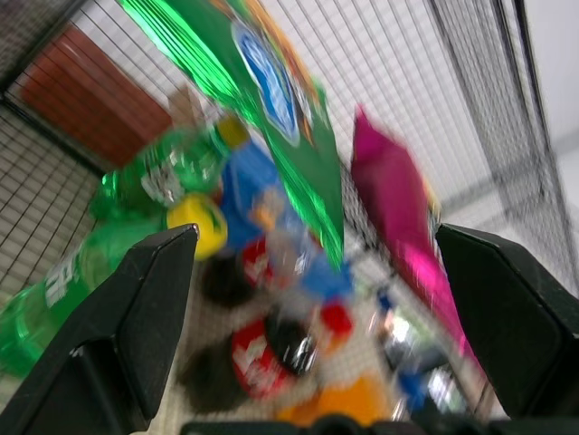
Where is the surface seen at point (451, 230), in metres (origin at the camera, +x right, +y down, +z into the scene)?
(0.046, 0.003, 0.099)

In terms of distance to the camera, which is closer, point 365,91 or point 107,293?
point 107,293

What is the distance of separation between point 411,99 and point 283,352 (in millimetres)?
549

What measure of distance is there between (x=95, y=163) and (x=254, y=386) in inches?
9.97

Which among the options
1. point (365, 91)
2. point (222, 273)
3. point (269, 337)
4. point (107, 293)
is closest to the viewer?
point (107, 293)

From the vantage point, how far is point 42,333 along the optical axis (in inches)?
7.59

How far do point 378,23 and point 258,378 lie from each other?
549 mm

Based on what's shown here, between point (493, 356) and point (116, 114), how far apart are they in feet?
1.190

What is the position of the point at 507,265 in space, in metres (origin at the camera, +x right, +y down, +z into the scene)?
(0.046, 0.010, 0.075)

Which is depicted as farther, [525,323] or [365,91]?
[365,91]

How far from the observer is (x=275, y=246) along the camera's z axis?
0.361 m

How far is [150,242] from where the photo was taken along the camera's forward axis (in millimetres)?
83

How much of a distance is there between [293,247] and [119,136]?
0.204 meters

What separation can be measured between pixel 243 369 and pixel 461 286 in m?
0.221

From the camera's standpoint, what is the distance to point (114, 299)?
6.6 cm

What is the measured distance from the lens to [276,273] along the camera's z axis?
1.191 ft

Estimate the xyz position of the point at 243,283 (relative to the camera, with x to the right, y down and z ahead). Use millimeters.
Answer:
(-47, 68, 375)

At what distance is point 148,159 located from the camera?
0.296 meters

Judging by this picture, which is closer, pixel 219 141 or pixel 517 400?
pixel 517 400

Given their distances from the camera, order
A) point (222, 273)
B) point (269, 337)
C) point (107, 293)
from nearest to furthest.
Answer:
1. point (107, 293)
2. point (269, 337)
3. point (222, 273)

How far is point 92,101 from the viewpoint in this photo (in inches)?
13.25

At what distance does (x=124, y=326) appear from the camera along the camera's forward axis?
6.1 cm

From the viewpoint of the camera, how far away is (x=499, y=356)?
7.7 centimetres
